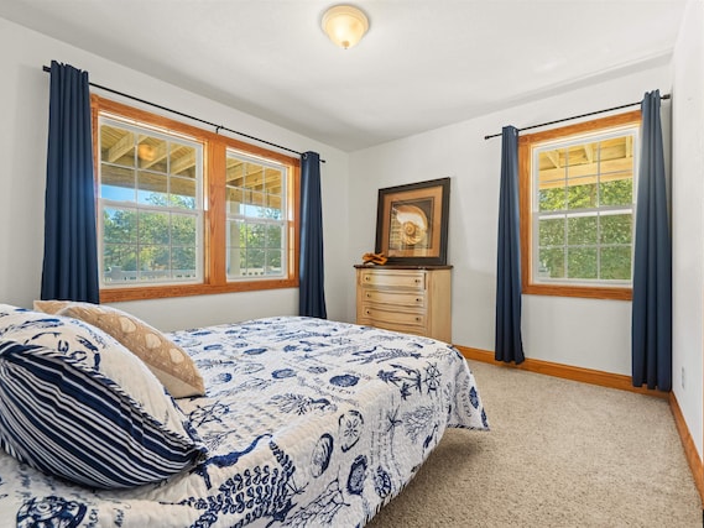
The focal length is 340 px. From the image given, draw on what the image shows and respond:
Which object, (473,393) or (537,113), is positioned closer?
(473,393)

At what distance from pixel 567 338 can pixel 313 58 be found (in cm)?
321

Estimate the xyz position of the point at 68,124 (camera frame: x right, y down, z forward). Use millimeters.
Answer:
(-1967, -974, 2505)

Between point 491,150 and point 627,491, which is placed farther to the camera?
point 491,150

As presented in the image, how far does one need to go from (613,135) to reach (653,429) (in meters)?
2.36

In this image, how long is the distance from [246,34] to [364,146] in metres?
2.41

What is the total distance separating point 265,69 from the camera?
2.84m

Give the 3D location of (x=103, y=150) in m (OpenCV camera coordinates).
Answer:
(-2.00, -0.92, 2.89)

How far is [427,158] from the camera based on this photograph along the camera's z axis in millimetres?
4072

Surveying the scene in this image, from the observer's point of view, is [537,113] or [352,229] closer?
[537,113]

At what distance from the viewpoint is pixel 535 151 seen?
3310 millimetres

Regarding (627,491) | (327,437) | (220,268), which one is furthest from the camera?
(220,268)

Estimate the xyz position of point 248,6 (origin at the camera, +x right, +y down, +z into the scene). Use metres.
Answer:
(-0.63, -1.58, 2.15)

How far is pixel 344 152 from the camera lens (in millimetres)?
4863

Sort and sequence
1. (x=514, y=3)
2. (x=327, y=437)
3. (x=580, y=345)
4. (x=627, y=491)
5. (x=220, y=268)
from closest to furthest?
(x=327, y=437)
(x=627, y=491)
(x=514, y=3)
(x=580, y=345)
(x=220, y=268)

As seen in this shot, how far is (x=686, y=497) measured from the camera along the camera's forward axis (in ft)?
4.71

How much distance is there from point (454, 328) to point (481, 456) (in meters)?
2.07

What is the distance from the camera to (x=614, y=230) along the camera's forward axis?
2.91 m

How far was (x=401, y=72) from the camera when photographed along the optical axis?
2.81 m

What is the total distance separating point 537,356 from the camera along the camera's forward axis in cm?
320

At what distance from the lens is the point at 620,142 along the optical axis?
2897 millimetres

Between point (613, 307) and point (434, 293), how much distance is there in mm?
1539

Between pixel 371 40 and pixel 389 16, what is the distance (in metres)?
0.25
